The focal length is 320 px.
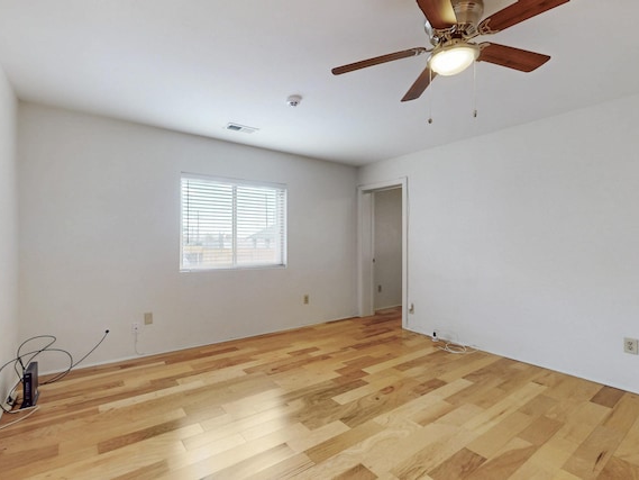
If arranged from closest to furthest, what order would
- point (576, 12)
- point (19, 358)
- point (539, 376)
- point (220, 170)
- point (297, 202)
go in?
point (576, 12), point (19, 358), point (539, 376), point (220, 170), point (297, 202)

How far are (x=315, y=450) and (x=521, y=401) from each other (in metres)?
1.55

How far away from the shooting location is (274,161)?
12.7 ft

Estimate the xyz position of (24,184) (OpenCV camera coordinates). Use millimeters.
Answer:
(-2376, -443, 2450)

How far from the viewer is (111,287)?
2815 millimetres

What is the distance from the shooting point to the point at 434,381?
2.56m

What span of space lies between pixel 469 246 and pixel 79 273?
3797 millimetres

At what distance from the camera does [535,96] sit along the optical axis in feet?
8.05

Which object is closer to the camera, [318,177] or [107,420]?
[107,420]

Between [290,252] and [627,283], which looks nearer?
[627,283]

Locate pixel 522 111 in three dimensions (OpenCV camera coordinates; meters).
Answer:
(1.71, -1.08, 2.74)

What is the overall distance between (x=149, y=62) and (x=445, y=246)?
328 cm

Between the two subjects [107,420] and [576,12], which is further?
[107,420]

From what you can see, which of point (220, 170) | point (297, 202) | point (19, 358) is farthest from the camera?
point (297, 202)

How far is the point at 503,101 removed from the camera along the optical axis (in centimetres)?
255

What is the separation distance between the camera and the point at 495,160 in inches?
127

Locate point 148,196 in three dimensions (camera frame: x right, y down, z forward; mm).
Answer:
(-1657, -425, 3000)

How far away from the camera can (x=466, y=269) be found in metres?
3.50

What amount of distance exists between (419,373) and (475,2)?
8.30 ft

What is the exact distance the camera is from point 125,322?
2887mm

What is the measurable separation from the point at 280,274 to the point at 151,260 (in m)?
1.48

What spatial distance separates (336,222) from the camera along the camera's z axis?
4461mm

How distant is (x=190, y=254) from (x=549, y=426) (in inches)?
127
